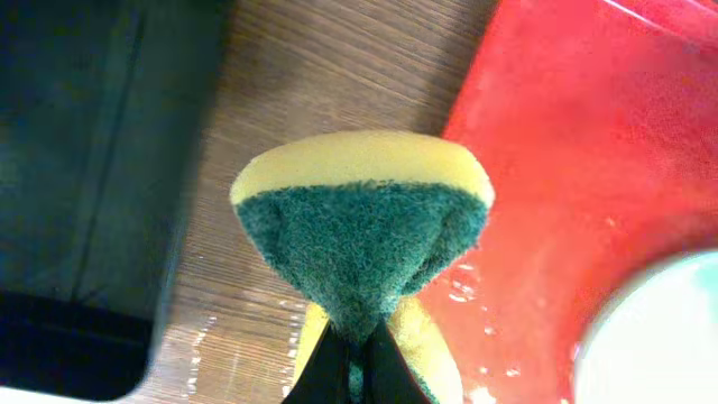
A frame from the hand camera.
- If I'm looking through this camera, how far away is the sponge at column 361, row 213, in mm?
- 70mm
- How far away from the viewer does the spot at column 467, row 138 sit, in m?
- 0.221m
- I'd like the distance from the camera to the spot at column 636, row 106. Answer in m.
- 0.231m
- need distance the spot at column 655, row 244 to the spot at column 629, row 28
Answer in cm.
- 14.5cm
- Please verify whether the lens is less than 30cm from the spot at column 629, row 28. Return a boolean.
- True
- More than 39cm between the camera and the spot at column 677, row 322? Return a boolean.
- False
